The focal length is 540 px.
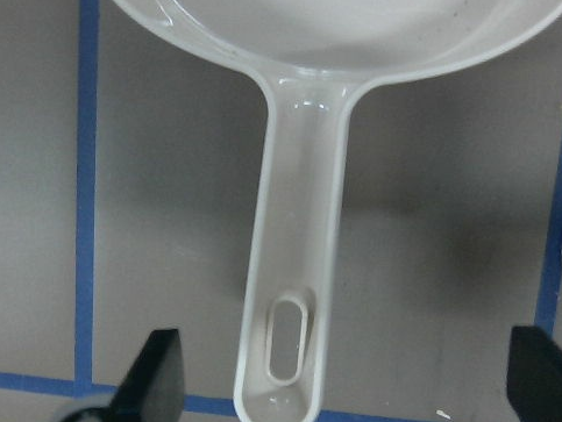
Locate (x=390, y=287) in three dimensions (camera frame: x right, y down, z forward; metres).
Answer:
(0.058, 0.041, 0.284)

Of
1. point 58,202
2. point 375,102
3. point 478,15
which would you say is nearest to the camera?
point 478,15

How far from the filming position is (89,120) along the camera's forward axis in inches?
11.56

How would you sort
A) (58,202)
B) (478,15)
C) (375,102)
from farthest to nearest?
(58,202) → (375,102) → (478,15)

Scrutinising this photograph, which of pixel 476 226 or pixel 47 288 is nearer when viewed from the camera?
pixel 476 226

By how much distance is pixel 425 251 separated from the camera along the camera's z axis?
280 mm

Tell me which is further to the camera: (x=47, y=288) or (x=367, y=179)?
(x=47, y=288)

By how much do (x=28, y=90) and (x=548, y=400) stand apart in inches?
11.12

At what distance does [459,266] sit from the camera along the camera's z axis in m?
0.279

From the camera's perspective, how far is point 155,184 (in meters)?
0.291

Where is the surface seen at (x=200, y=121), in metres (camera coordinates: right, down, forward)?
(-0.042, -0.046, 0.286)

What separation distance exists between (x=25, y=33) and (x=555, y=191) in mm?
286

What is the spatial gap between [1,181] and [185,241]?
0.105 meters

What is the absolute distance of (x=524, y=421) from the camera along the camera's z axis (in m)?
0.134

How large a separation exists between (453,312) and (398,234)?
51 mm

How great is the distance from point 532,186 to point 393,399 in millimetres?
134

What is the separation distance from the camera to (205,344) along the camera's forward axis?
0.297 m

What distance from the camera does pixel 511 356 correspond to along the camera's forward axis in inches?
5.64

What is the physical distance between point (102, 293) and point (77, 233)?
3.6 centimetres

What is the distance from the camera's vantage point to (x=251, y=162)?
0.938 ft

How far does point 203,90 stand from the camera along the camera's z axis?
285 millimetres

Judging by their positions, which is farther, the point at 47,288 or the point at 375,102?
the point at 47,288

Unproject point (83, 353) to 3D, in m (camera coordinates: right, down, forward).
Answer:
(-0.110, 0.080, 0.307)
